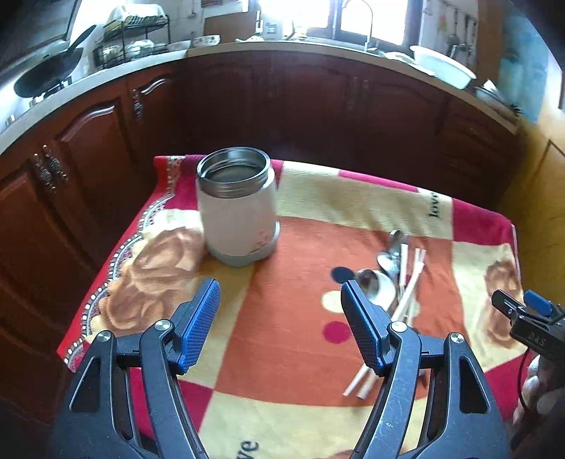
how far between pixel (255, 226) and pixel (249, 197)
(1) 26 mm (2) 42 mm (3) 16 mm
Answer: (2) 42 mm
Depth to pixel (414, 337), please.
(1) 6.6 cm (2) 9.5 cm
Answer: (1) 6.6 cm
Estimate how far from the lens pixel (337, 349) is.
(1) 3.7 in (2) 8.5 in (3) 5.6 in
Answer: (2) 8.5 in
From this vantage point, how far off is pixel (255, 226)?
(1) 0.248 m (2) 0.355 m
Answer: (1) 0.248 m
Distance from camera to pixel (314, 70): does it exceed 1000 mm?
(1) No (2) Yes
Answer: (1) No
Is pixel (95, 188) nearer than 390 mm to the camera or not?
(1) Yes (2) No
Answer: (2) No
